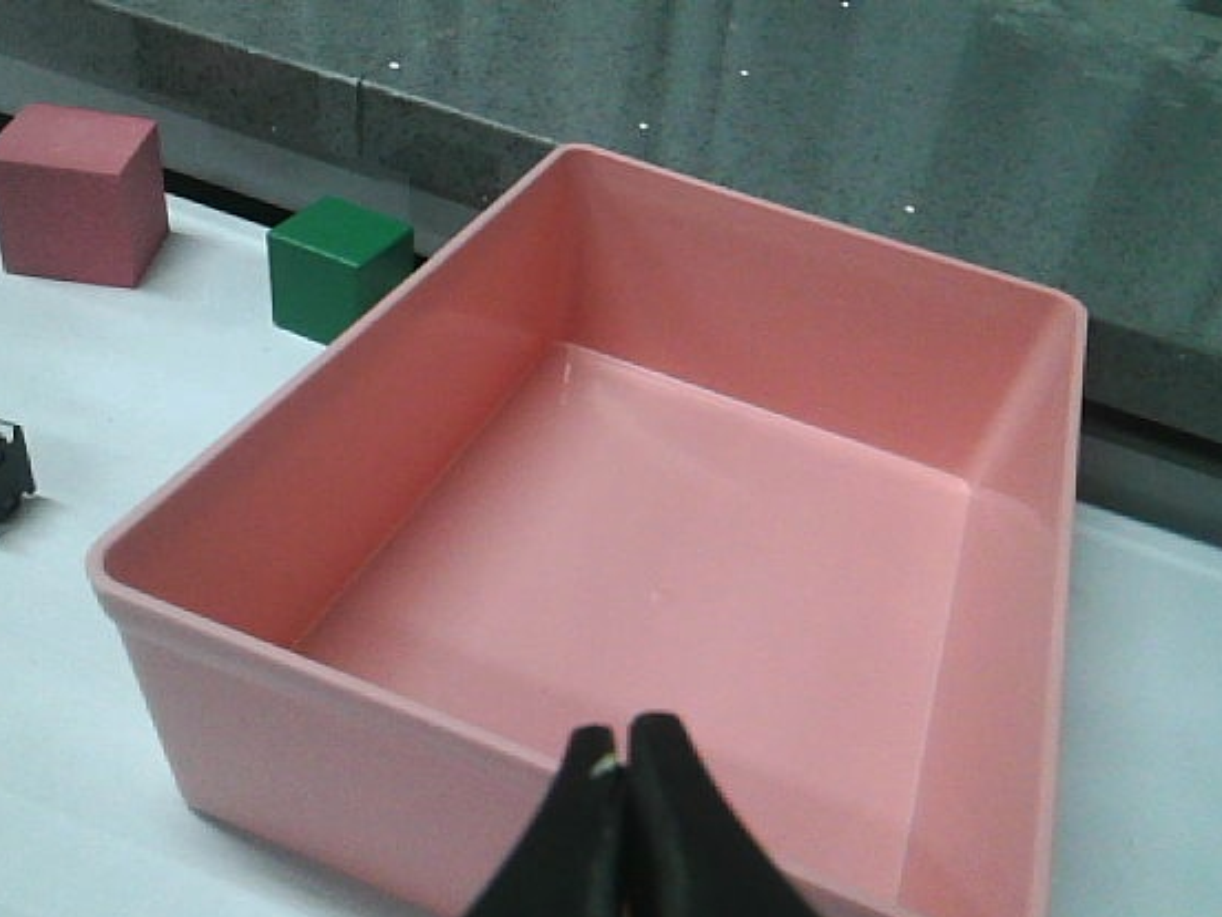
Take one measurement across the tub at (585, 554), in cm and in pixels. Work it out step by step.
Actual size ≈ 24.5 cm
Opposite edges: (188, 471), (1063, 634)
Size in pixels = √((1063 - 188)² + (634 - 471)²) = 890 px
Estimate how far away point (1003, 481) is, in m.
0.450
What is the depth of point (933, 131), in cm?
61.0
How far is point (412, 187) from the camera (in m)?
0.540
